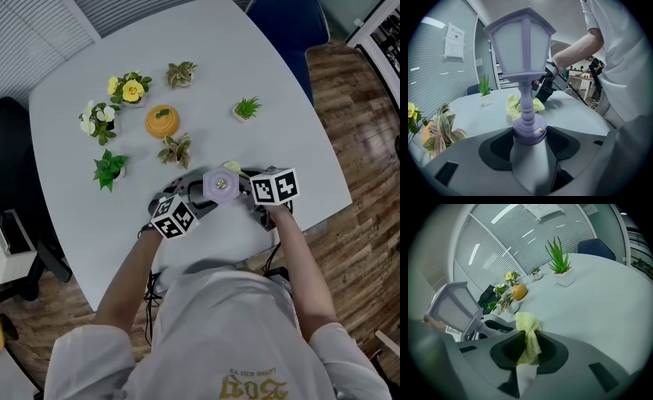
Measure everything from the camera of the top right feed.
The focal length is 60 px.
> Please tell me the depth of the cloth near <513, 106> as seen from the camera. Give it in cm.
It's roughly 13.2 cm from the lens.
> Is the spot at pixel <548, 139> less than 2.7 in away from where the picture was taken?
no
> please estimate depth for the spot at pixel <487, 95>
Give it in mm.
That's 211 mm.
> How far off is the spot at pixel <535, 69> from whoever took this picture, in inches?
Roughly 2.0 in from the viewpoint.
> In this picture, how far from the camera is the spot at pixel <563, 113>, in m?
0.156 m, roughly.
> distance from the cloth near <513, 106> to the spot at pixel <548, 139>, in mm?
My estimate is 102 mm.
